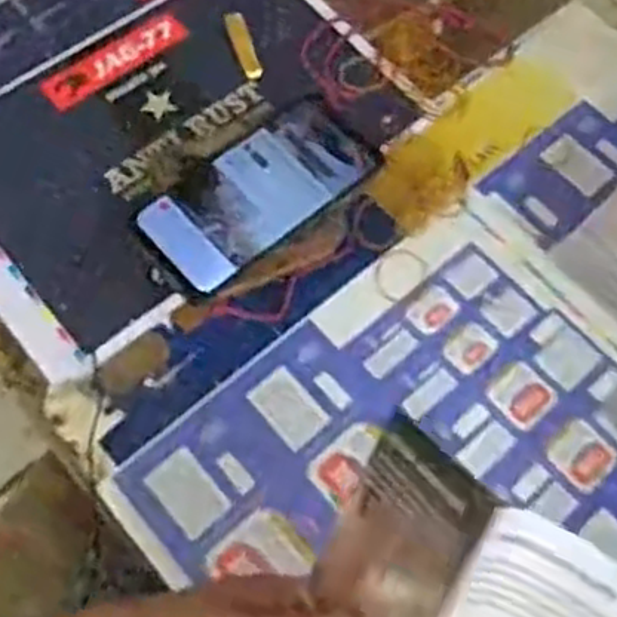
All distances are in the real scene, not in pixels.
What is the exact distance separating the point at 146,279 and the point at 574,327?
280mm

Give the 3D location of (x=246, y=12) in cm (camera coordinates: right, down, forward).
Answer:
(-4.7, -22.7, 72.2)

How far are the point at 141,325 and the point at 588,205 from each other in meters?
0.317

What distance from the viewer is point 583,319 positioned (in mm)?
649

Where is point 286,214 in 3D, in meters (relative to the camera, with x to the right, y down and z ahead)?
(-0.013, -0.059, 0.594)

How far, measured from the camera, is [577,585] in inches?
15.22

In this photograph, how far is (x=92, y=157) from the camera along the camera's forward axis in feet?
2.169

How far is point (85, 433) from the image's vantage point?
0.578m

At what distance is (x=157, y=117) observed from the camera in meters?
0.680

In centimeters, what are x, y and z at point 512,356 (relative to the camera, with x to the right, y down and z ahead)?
(12.9, 2.9, 63.4)

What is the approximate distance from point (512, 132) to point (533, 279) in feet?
0.385

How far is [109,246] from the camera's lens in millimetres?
633

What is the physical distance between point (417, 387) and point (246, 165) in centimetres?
17.6

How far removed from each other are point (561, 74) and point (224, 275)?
1.067 ft

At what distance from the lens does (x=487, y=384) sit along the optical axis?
24.63 inches

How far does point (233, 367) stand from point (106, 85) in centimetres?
23.3

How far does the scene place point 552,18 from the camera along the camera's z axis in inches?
29.48

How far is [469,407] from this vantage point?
0.619 meters
